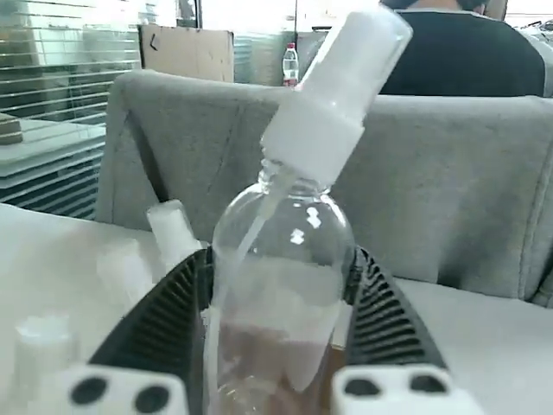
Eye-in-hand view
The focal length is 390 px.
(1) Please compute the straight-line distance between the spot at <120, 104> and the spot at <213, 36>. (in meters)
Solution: 0.896
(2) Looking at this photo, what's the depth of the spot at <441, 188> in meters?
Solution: 0.324
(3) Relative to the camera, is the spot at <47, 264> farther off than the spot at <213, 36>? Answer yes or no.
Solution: no
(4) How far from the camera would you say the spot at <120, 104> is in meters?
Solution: 0.414
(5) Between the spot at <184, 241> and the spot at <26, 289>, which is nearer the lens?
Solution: spot at <184, 241>
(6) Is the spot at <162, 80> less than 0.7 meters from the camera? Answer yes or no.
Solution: yes
